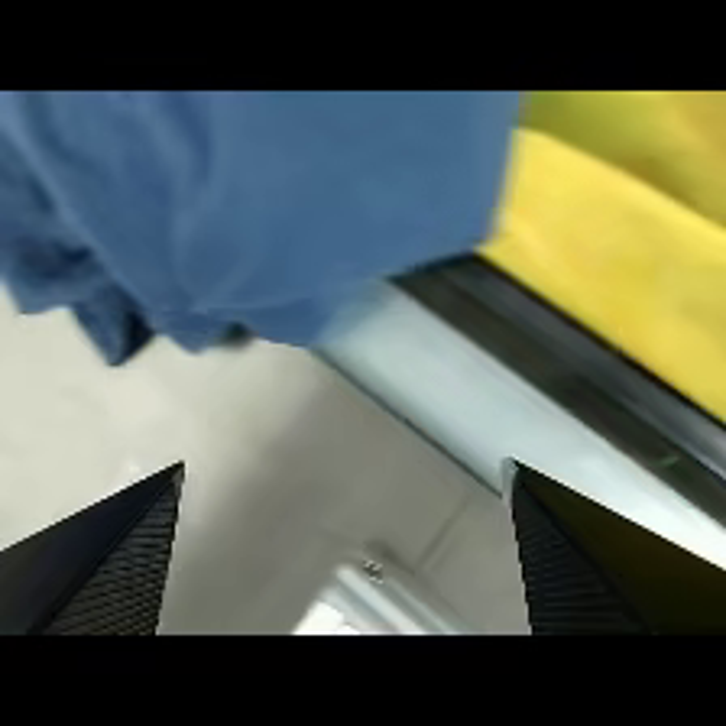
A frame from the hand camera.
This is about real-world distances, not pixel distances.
range the point at [474, 293] to the point at [435, 270]: 2 cm.
the point at [643, 478]–the point at [478, 286] distance: 9 cm.
the point at [643, 478] camera depth: 27 cm.
distance from camera to the point at [474, 293]: 29 cm.
